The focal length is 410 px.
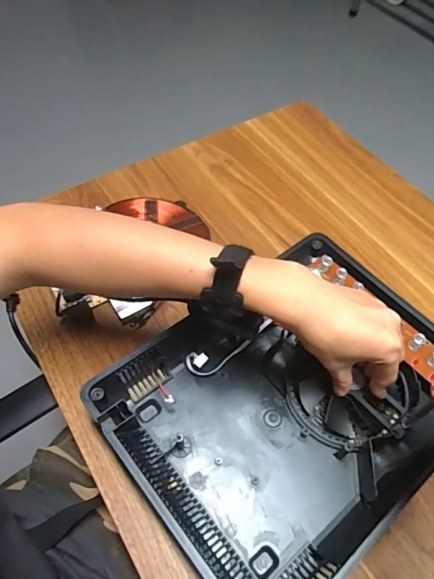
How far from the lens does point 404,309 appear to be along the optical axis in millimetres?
460

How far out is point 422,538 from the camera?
1.223 ft

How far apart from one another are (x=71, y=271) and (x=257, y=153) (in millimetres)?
449

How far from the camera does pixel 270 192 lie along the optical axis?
64.4cm

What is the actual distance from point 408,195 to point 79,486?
24.43 inches

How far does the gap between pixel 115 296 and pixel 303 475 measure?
9.76 inches

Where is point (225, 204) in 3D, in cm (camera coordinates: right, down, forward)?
(1.2, -12.5, 62.5)

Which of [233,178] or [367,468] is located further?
[233,178]

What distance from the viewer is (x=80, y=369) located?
0.475 meters

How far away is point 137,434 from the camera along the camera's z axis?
40.8 cm

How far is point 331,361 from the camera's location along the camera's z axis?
357 millimetres

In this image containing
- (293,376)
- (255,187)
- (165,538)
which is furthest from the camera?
(255,187)

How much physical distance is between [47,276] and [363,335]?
26.6 cm

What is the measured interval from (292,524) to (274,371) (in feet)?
0.498

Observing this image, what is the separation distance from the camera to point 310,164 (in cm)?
68.7

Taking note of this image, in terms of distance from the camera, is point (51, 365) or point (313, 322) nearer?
point (313, 322)

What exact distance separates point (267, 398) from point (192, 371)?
0.087 m

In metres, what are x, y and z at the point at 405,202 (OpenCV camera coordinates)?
(0.283, -0.130, 0.625)

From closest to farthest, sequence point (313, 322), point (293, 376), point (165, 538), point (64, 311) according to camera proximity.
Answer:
point (313, 322) < point (165, 538) < point (293, 376) < point (64, 311)

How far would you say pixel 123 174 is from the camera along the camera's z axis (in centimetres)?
66.6

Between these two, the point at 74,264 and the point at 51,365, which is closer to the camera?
the point at 74,264

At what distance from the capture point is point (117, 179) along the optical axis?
663 millimetres

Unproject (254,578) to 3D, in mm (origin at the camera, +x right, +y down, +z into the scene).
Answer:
(32, 249, 341)
